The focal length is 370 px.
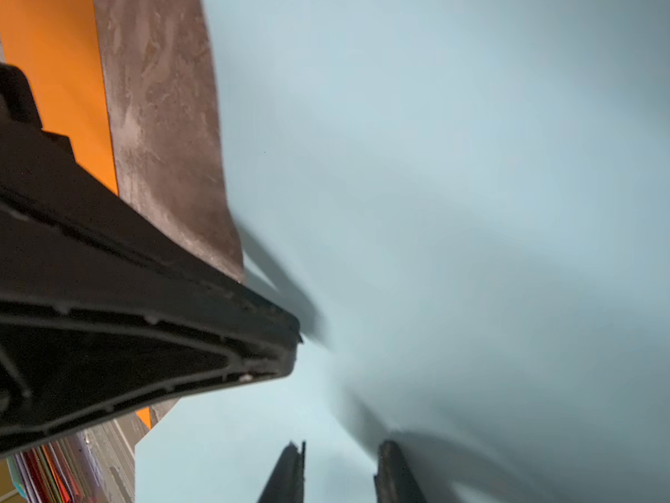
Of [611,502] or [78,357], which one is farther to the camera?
[78,357]

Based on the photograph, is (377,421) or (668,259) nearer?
(668,259)

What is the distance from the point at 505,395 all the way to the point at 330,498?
75mm

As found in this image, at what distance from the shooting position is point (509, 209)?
6.4 centimetres

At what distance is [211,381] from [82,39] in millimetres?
177

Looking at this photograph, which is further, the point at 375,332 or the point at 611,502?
the point at 375,332

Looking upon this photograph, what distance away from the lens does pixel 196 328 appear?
8.3 cm

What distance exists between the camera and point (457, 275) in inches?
2.90

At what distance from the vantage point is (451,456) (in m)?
0.08

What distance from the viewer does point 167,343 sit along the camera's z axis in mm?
88

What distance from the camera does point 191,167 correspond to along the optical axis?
0.447 ft

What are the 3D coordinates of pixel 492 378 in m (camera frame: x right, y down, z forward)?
(0.032, 0.024, 0.074)

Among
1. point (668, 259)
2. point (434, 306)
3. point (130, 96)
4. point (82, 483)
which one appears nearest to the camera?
point (668, 259)

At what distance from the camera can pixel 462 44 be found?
2.43 inches

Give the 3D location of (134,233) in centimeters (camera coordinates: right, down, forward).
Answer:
(-4.3, -0.4, 8.1)

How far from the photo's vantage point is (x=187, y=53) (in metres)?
0.12

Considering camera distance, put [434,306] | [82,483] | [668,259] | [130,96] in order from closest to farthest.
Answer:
[668,259] < [434,306] < [130,96] < [82,483]

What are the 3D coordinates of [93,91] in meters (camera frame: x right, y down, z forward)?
(-0.117, -0.072, 0.185)

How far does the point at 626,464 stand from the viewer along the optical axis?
0.198 ft

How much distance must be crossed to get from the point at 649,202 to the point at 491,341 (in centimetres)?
3.4

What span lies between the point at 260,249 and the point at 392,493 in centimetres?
7.2

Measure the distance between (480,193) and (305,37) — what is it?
4.8 cm
